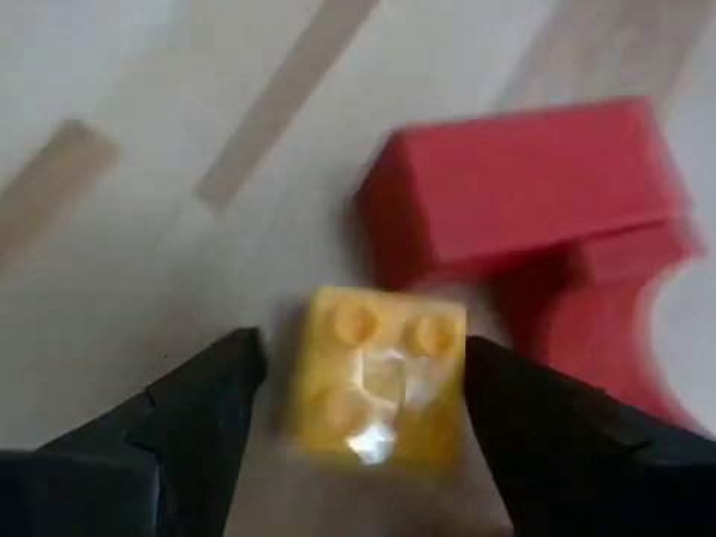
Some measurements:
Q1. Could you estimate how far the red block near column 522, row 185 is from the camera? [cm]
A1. From where the picture was taken, the red block near column 522, row 185 is about 10.1cm away.

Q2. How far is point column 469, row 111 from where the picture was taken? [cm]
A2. The camera sees point column 469, row 111 at a depth of 13.9cm.

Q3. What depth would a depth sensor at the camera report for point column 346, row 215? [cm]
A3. The camera sees point column 346, row 215 at a depth of 12.2cm.

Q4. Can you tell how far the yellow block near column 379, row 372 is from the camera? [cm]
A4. The camera sees the yellow block near column 379, row 372 at a depth of 9.3cm.

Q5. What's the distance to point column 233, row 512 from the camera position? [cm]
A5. Point column 233, row 512 has a depth from the camera of 9.9cm.

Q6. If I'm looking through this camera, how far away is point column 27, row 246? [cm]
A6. The camera sees point column 27, row 246 at a depth of 10.1cm.

